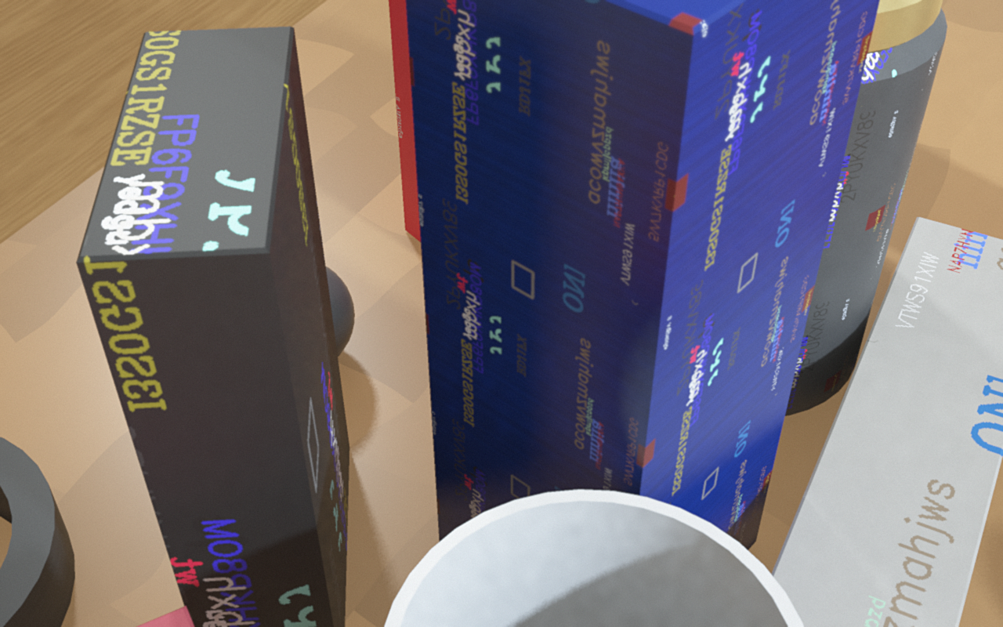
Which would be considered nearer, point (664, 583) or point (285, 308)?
point (285, 308)

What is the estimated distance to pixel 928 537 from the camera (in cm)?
31.8

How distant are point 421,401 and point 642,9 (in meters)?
0.233

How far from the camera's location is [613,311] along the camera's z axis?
238 mm

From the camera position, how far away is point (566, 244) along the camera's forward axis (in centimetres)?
23.7

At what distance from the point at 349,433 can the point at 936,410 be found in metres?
0.184

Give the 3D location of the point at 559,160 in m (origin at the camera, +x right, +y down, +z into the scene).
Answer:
(0.011, -0.029, 0.225)

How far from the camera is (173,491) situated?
0.269m

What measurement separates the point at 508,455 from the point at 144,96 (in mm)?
120

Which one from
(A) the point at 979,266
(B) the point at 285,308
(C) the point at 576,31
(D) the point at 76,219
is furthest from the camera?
(D) the point at 76,219

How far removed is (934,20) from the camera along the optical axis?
1.044 ft

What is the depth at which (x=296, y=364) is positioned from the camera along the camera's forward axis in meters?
0.258

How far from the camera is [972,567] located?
311 millimetres

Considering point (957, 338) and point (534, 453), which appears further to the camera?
point (957, 338)

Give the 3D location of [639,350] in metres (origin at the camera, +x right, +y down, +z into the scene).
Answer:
(0.027, 0.007, 0.239)

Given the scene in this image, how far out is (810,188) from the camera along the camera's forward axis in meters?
0.260

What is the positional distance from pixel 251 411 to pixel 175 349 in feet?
0.075
